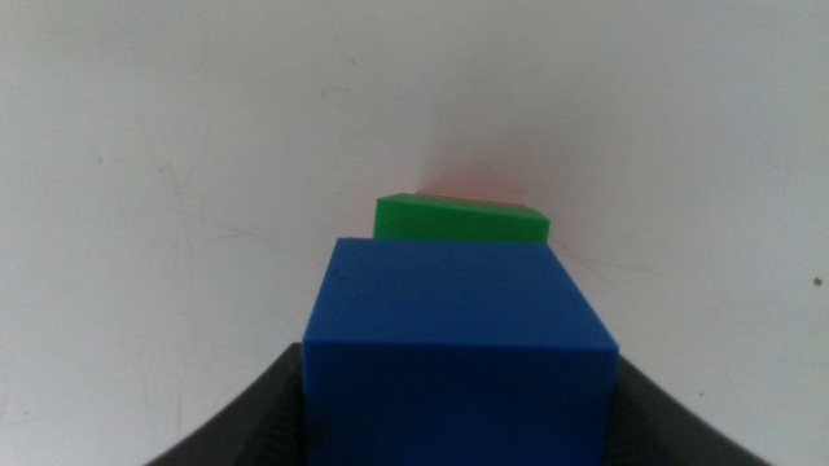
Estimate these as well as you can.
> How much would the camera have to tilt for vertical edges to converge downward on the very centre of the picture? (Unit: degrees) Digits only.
5
